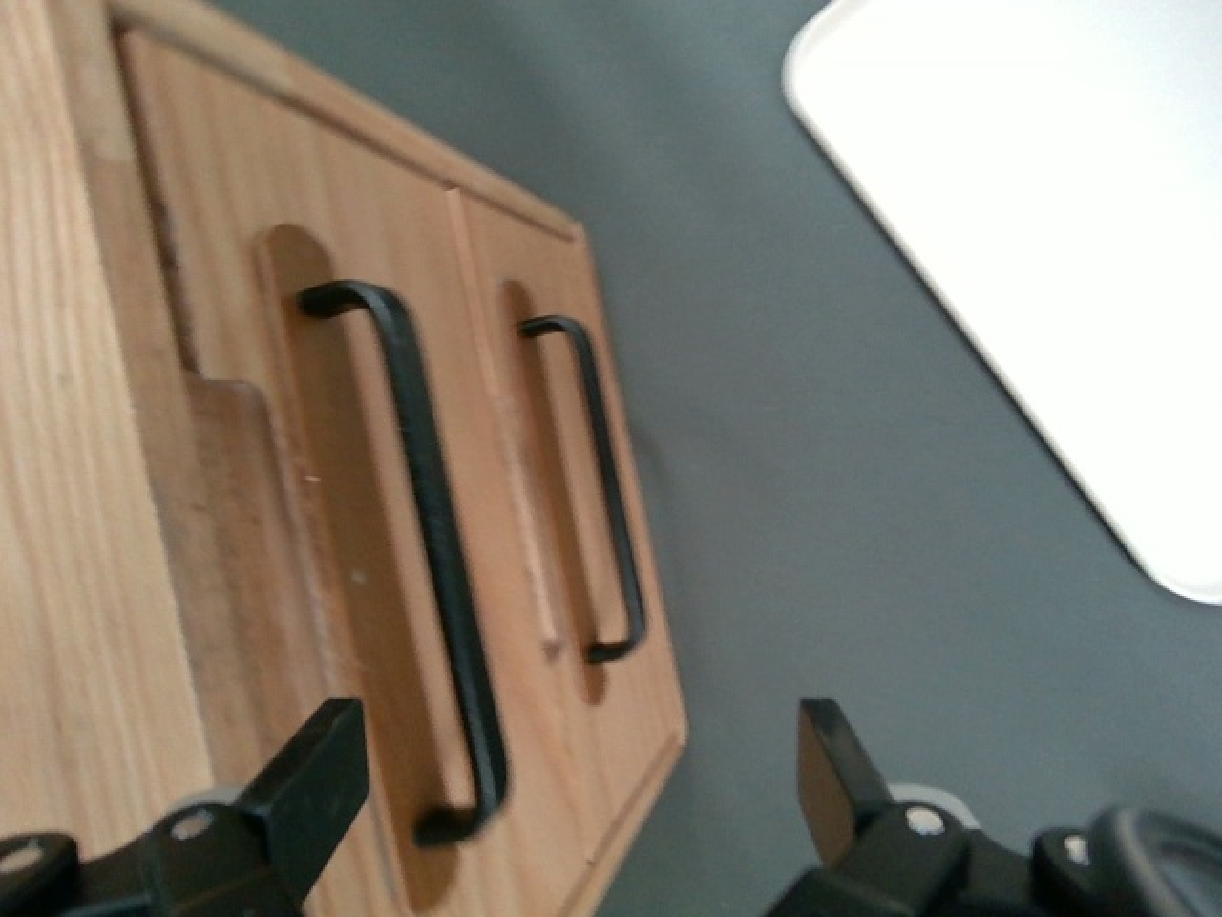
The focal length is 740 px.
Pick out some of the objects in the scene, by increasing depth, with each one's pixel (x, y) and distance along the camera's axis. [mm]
wooden cabinet: [304, 400]; 214 mm
white tray: [1051, 169]; 387 mm

